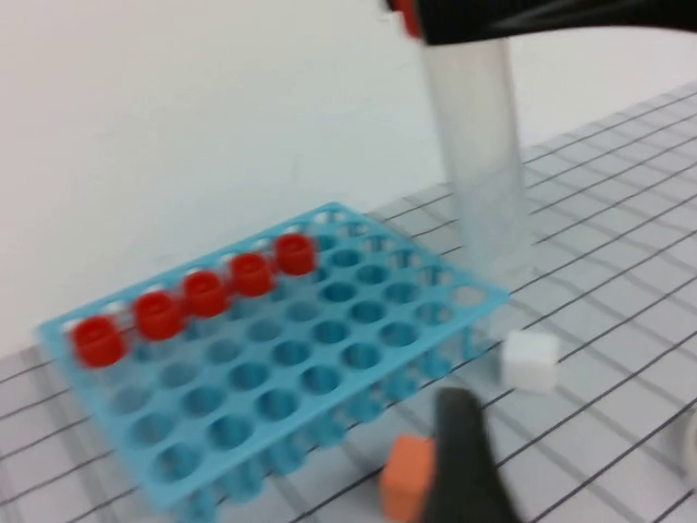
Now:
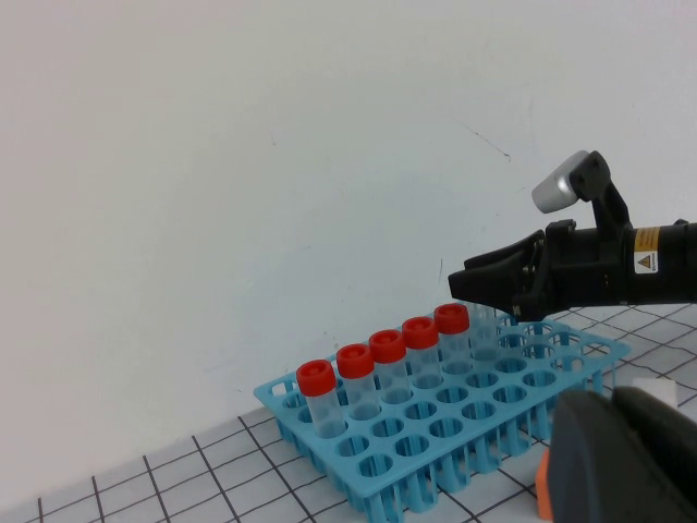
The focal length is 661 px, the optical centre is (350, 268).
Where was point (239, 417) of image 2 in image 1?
[31, 349]
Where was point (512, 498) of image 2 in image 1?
[353, 488]
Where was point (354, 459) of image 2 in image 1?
[151, 451]
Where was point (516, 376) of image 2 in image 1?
[373, 329]
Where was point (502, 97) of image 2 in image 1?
out of view
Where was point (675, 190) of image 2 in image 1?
[579, 77]
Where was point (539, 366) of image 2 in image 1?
[401, 315]
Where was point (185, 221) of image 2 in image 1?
out of view
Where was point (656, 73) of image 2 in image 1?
out of view
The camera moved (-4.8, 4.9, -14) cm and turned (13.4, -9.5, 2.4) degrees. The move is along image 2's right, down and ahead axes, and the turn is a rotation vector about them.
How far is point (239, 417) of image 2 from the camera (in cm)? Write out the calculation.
In image 1: (31, 349)
Lens distortion: small
Without the rotation = (31, 349) rotated by (-13.4, 9.5, -2.4) degrees = (150, 514)
Parallax in y = 514 - 417 = 97 px
Pixels from centre = 514 - 268 = 246 px
Depth = (focal length · move down - pixels from centre · move ahead) / parallax = (661 · 4.9 - 246 · (-14)) / 97 = (3238.9 - (-3444)) / 97 = 6682.9 / 97 = 68.9 cm
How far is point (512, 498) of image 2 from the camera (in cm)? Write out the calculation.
In image 1: (353, 488)
Lens distortion: small
Without the rotation = (353, 488) rotated by (-13.4, 9.5, -2.4) degrees = (485, 681)
Parallax in y = 681 - 498 = 183 px
Pixels from centre = 681 - 268 = 413 px
Depth = (focal length · move down - pixels from centre · move ahead) / parallax = (661 · 4.9 - 413 · (-14)) / 183 = (3238.9 - (-5782)) / 183 = 9020.9 / 183 = 49.3 cm
